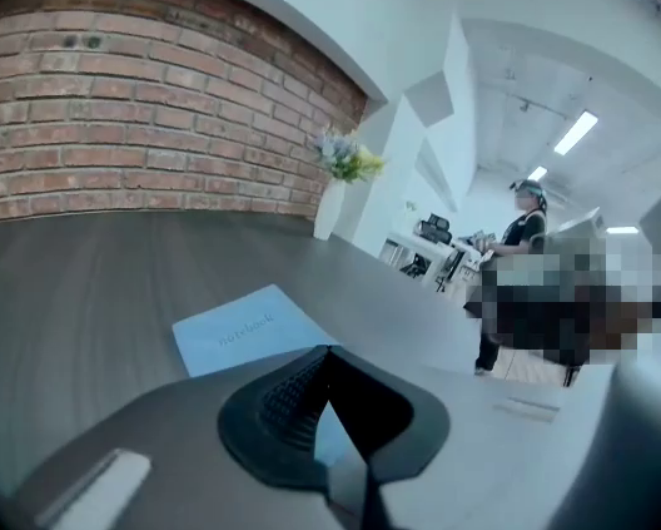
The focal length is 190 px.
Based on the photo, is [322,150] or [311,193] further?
[311,193]

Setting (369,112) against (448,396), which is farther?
(369,112)

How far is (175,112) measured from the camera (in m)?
0.326

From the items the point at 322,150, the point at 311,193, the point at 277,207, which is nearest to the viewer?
the point at 322,150

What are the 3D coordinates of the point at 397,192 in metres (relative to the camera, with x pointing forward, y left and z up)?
(1.059, -0.403, 0.434)

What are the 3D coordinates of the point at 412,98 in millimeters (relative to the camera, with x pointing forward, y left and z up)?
(696, -406, 808)

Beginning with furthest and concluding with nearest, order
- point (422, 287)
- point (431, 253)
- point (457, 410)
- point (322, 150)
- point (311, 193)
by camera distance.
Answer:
point (431, 253) > point (311, 193) > point (422, 287) > point (322, 150) > point (457, 410)

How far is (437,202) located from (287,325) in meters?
3.266

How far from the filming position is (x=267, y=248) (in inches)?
17.78

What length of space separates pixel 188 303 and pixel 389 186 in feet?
3.357

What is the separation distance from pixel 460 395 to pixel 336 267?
372mm

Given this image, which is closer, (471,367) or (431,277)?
(471,367)

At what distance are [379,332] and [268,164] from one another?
65.5 centimetres

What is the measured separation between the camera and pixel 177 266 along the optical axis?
0.273m

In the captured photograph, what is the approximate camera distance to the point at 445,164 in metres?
1.643

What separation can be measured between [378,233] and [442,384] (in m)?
0.980

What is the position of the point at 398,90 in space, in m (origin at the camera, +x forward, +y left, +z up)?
(0.656, -0.322, 0.802)

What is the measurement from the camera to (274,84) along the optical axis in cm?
46.6

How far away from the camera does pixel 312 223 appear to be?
80.0cm

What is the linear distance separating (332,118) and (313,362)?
3.026 ft

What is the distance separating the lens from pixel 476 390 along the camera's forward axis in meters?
0.234

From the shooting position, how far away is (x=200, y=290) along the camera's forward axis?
0.832 ft

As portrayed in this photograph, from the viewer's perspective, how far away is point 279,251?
1.520 feet
